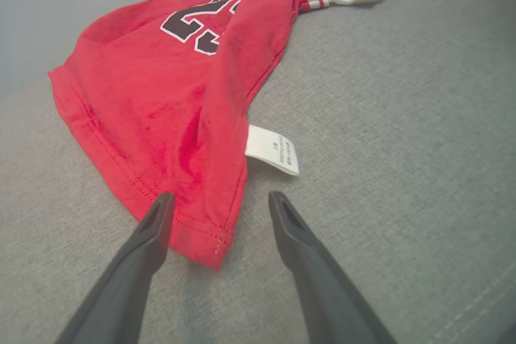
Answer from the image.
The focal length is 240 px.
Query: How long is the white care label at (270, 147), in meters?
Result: 0.030 meters
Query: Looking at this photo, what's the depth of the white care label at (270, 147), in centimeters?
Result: 12.7 centimeters
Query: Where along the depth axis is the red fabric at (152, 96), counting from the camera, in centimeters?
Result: 18.3 centimeters
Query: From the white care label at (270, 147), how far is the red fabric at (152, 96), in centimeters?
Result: 10.9 centimeters
